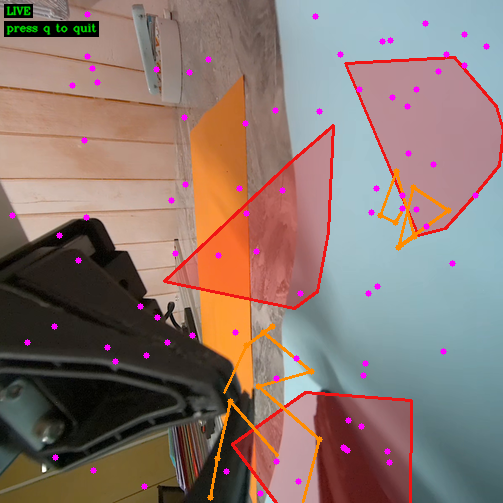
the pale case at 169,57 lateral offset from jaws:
left: 149 mm
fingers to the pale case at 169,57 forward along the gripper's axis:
347 mm
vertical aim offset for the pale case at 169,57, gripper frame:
up: 130 mm
